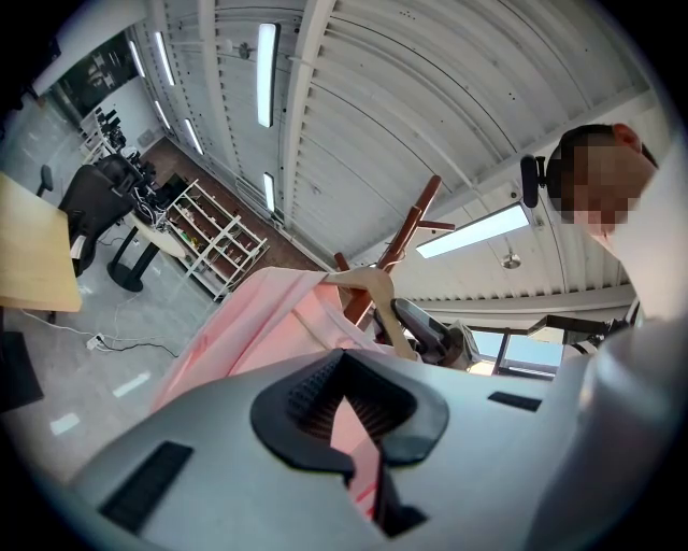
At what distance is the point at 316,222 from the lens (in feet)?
11.286

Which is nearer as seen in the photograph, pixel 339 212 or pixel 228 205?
pixel 339 212

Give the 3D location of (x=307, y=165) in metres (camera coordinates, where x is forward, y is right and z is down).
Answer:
(2.108, -0.508, -1.598)

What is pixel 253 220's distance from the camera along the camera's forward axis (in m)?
3.767

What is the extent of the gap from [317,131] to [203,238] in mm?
3413

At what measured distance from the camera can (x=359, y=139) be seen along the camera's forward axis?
4.606 feet

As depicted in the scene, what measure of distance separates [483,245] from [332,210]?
2.321m

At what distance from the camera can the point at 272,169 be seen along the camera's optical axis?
8.570 ft

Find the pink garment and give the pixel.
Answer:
(269,323)

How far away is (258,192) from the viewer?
3345mm

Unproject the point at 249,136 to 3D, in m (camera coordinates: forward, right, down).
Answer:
(2.091, -1.601, -2.388)

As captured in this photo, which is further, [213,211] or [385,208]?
[213,211]

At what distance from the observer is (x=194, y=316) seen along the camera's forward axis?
252.7 cm

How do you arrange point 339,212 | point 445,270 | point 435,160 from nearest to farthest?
point 435,160
point 445,270
point 339,212

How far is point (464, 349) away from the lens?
0.171 meters

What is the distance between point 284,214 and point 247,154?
1.514 m

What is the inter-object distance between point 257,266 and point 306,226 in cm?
151.7

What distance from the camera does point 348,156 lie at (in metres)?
1.663
